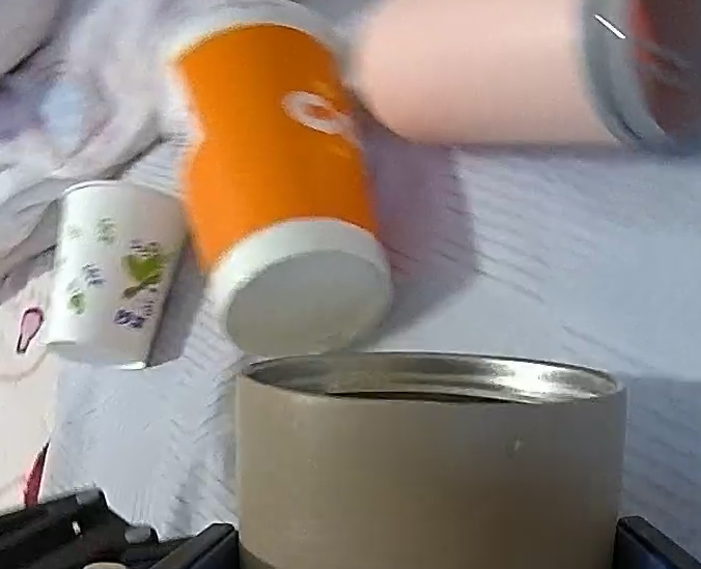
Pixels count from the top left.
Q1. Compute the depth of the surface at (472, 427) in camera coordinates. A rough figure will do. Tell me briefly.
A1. Approximately 10 centimetres.

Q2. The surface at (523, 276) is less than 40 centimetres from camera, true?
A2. yes

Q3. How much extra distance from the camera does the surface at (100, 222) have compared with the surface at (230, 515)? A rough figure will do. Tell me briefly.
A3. Just about 9 centimetres.

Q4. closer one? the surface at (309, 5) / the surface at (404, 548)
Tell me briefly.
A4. The surface at (404, 548) is closer to the camera.

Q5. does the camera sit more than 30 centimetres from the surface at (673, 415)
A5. no

